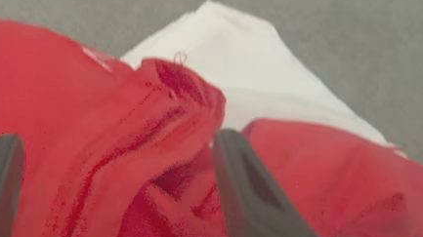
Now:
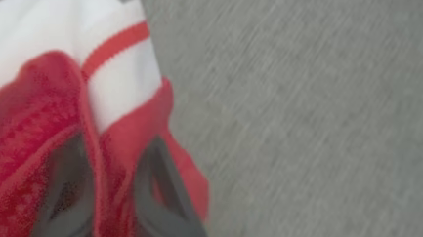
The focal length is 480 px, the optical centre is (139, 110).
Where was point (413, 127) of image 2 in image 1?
out of view
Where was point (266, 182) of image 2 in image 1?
out of view
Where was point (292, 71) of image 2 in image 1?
out of view
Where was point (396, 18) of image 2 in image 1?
out of view
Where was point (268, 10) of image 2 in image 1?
out of view
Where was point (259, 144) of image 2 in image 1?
out of view
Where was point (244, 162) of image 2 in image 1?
out of view
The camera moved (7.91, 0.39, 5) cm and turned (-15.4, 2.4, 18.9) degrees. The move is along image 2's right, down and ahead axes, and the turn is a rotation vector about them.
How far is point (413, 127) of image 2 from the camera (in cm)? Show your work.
Match in image 1: out of view, so can't triangulate
Depth: about 16.8 cm
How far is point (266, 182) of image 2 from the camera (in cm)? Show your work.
Match in image 1: out of view, so can't triangulate
Depth: about 15.7 cm
